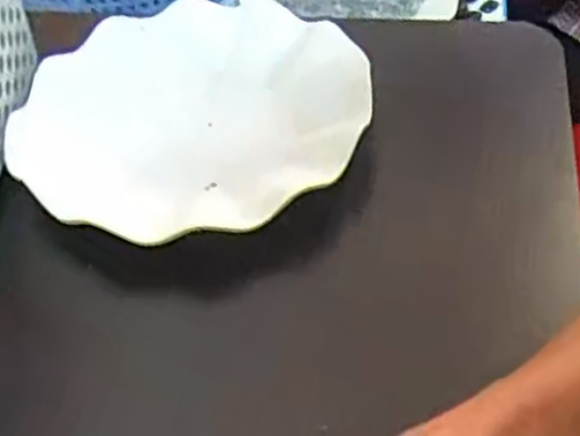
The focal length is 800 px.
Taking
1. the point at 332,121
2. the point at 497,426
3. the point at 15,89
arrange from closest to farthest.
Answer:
the point at 497,426 < the point at 332,121 < the point at 15,89

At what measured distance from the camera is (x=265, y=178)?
40.9 centimetres

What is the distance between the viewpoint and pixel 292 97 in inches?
17.24

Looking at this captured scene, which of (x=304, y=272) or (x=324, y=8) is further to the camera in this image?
(x=324, y=8)

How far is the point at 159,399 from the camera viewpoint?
1.308 ft

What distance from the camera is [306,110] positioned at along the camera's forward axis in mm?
425

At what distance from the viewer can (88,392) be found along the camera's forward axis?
384 mm

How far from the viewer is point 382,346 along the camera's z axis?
1.425 feet

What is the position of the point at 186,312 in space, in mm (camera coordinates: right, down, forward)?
(-53, 48, 412)

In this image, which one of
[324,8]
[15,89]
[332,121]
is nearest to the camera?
[332,121]

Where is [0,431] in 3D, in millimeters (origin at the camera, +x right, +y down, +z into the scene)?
(-127, 94, 360)

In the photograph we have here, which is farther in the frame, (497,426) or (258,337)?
(258,337)

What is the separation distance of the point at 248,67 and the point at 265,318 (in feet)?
0.49

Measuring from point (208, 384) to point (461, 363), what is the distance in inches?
5.54

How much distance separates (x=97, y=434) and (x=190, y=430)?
0.150 feet

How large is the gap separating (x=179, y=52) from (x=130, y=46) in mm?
30

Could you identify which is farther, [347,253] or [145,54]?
[145,54]

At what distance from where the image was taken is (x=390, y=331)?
17.17 inches

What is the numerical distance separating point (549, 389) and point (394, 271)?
0.598 ft

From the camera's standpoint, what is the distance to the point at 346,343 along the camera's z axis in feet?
1.42

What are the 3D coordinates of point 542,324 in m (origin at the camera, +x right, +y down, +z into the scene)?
(0.142, 0.060, 0.439)

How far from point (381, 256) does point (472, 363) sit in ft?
0.26

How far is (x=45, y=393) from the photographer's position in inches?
14.75
